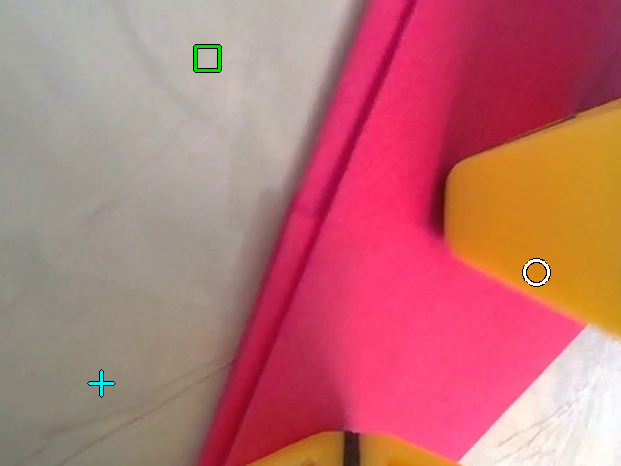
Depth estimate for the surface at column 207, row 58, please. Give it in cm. around 6.8 centimetres
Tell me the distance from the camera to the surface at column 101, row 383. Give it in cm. around 6.8 centimetres
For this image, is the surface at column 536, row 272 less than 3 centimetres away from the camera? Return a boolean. false
